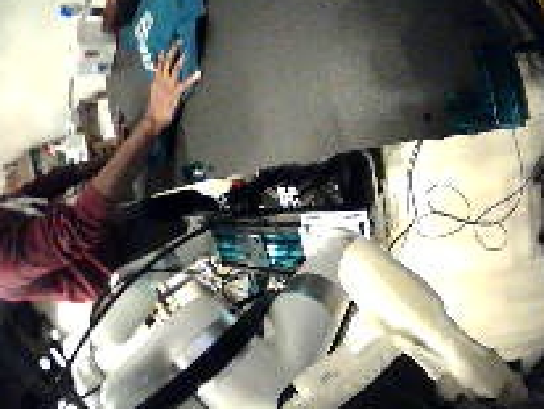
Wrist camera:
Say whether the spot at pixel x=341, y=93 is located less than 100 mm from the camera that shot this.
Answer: no
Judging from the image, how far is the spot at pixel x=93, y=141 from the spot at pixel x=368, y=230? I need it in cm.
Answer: about 171.2 cm
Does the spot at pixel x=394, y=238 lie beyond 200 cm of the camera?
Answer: no
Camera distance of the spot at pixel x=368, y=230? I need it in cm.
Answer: about 32.8 cm
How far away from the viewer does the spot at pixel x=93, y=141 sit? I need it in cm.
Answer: about 108.7 cm
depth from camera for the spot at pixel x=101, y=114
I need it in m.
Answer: about 1.036 m
